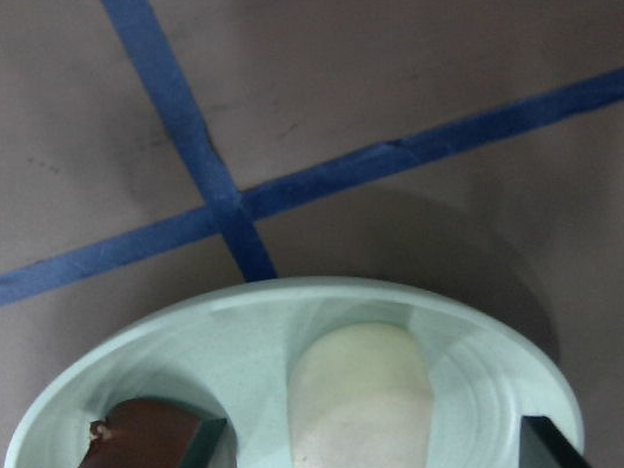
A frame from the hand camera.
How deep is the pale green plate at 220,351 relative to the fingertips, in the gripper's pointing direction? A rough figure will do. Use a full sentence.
Depth-wise, along the approach, the pale green plate at 220,351 lies in front of the fingers by 2 centimeters.
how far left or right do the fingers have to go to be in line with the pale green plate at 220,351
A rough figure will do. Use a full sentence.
Compared with the fingertips, the pale green plate at 220,351 sits off to the side by 5 centimeters to the left.
